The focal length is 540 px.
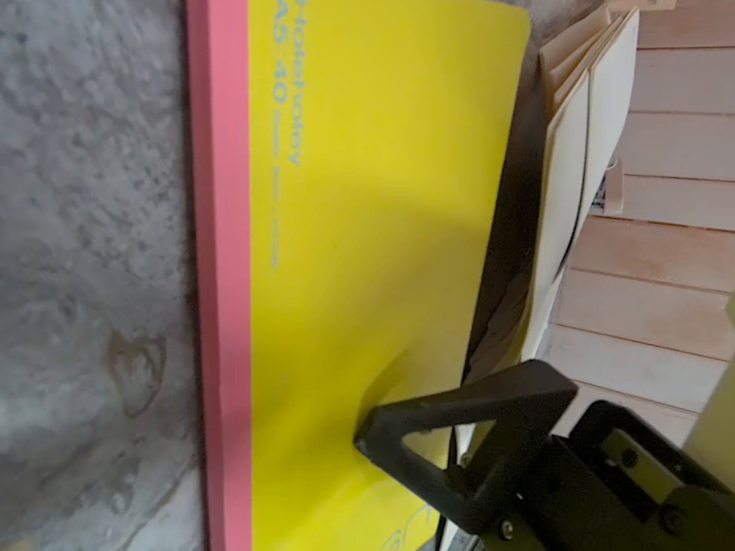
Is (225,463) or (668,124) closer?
(225,463)

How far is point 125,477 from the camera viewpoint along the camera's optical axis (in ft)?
0.28

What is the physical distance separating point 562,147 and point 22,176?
0.23 metres

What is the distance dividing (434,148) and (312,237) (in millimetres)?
65

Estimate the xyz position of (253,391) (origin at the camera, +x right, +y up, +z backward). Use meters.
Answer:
(-0.025, -0.023, -0.111)

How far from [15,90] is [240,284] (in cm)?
5.0

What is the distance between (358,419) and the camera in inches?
6.52

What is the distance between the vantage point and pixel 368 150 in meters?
0.14

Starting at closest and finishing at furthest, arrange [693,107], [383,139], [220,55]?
[220,55] < [383,139] < [693,107]

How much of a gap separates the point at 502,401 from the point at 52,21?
156mm

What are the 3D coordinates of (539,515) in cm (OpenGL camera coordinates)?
(5.7, -7.8, -19.4)

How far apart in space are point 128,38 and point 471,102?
0.450 feet

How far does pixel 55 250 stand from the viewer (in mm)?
68

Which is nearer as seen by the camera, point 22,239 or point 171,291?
point 22,239

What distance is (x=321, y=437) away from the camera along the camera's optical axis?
145mm

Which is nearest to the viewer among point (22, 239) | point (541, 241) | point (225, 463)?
point (22, 239)

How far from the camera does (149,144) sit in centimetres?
8.1

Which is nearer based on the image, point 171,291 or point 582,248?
point 171,291

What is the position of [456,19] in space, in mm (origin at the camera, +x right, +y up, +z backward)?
(24, 69, -168)

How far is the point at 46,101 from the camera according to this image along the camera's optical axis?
64mm

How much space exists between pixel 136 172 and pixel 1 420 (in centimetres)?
3.9

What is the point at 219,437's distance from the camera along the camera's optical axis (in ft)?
0.34

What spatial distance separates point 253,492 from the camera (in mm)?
118
